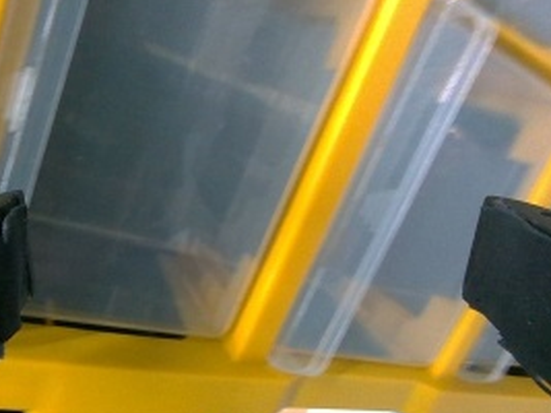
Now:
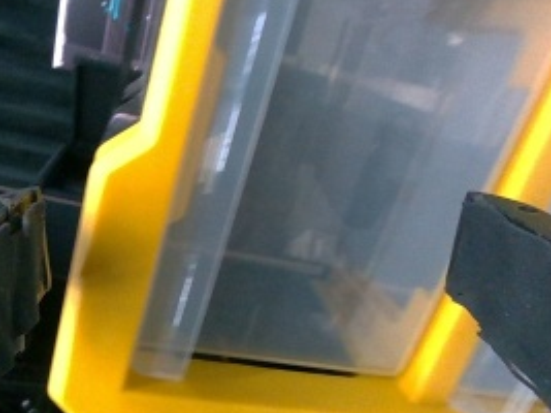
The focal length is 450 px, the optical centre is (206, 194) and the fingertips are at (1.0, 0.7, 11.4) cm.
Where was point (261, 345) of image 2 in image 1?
[89, 309]
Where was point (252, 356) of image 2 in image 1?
[79, 319]
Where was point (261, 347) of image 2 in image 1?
[89, 311]
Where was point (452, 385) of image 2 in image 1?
[270, 343]
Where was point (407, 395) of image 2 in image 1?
[231, 354]
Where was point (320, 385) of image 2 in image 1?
[148, 346]
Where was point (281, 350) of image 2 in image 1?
[111, 313]
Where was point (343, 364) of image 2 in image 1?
[173, 327]
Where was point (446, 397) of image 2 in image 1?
[266, 355]
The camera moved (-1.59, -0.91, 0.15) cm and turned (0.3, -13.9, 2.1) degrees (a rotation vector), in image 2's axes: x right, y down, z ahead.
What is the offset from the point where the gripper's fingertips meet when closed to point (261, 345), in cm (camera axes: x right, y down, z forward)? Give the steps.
In image 1: (89, 309)
Lens distortion: small
Corrected for the turn = (89, 309) rotated by (-0.3, 13.9, -2.1) degrees = (205, 310)
Shift in x = 205 − 261 = -56 px
Pixels from centre = 205 − 206 = -1 px
Depth = (focal length × move right − pixels from centre × move ahead) / shift = (450 × (-1.59) − (-1) × 0.15) / (-56) = (-715.5 − (-0.15)) / (-56) = -715.35 / (-56) = 12.8 cm
Right of the camera = (x − centre x) × depth / focal length = (261 − 206) × 12.8 / 450 = 1.6 cm
Down from the camera = (y − centre y) × depth / focal length = (345 − 194) × 12.8 / 450 = 4.3 cm
Offset = (right, down, depth) − fingertips = (1.6, 4.3, 12.8) − (1.0, 0.7, 11.4) = (0.6, 3.6, 1.4) cm
Between the fingers? no
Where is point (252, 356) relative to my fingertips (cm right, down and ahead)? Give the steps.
In image 1: (79, 319)
Lens distortion: small
Corrected for the turn = (79, 319) rotated by (-0.3, 13.9, -2.1) degrees = (196, 319)
Shift in x = 196 − 252 = -56 px
Pixels from centre = 196 − 206 = -10 px
Depth = (focal length × move right − pixels from centre × move ahead) / shift = (450 × (-1.59) − (-10) × 0.15) / (-56) = (-715.5 − (-1.5)) / (-56) = -714 / (-56) = 12.8 cm
Right of the camera = (x − centre x) × depth / focal length = (252 − 206) × 12.8 / 450 = 1.3 cm
Down from the camera = (y − centre y) × depth / focal length = (356 − 194) × 12.8 / 450 = 4.6 cm
Offset = (right, down, depth) − fingertips = (1.3, 4.6, 12.8) − (1.0, 0.7, 11.4) = (0.3, 3.9, 1.4) cm
Between the fingers? no
